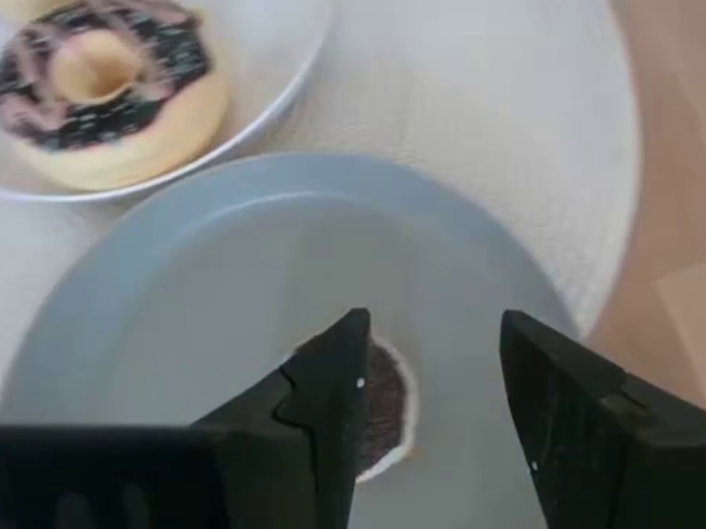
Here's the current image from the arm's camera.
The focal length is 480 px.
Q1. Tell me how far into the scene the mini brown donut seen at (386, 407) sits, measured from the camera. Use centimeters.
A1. 15.9 centimeters, roughly.

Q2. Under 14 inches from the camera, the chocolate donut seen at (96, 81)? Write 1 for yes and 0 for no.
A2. 1

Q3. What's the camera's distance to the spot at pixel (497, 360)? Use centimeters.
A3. The depth is 17.4 centimeters.

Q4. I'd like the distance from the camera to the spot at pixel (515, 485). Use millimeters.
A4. Depth: 162 millimeters.

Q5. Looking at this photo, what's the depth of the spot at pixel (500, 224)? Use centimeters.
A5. 17.5 centimeters.

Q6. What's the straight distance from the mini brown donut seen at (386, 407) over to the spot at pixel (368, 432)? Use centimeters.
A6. About 1.0 centimeters apart.

